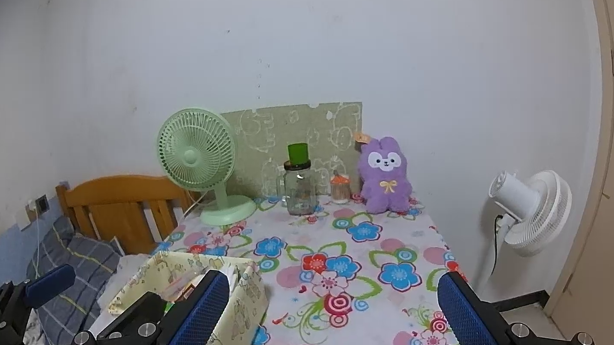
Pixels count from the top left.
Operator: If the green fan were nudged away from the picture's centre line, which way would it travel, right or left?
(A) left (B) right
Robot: A
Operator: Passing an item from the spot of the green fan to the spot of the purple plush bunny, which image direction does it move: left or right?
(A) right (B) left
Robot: A
